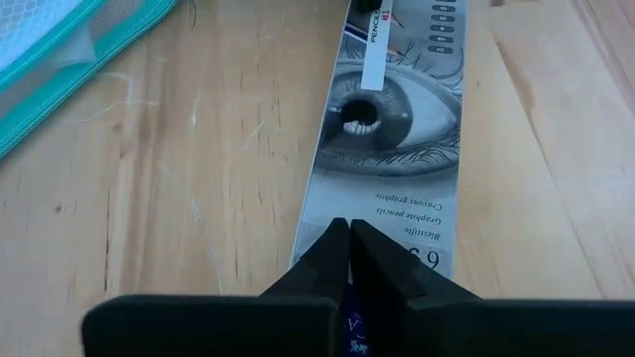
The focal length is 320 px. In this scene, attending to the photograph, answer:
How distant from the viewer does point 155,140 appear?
15.3 centimetres

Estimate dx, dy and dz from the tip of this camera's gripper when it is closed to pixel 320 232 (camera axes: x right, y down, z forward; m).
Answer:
(-0.010, -0.001, 0.007)

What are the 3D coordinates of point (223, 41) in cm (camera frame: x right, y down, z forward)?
(-5.1, -7.5, 17.0)

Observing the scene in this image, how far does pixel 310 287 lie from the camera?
0.06 meters

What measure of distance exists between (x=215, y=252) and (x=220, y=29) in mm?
119

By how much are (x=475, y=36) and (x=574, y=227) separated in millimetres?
102

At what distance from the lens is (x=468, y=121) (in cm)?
14.8

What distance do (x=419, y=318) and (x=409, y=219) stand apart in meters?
0.07

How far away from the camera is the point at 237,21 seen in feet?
0.57

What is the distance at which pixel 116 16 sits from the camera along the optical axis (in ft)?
0.53

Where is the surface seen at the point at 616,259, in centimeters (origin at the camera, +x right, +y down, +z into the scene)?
(11.7, 3.1, 12.5)

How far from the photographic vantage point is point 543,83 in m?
0.15

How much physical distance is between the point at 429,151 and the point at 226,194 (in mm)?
88

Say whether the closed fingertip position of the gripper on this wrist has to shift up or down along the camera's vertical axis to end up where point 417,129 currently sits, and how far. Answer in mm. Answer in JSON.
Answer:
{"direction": "up", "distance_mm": 41}

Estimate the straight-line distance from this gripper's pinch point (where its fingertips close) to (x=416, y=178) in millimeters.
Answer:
37

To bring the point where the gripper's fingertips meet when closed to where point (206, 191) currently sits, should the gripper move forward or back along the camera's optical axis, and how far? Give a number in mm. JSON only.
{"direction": "forward", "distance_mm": 34}

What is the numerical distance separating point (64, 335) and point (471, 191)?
176mm

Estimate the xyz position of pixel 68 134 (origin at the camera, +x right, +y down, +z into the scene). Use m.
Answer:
(-0.124, -0.023, 0.157)

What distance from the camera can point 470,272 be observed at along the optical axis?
0.13m

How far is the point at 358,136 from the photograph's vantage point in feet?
0.43

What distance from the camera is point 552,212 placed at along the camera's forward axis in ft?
0.43

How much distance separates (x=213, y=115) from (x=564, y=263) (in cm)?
16.4
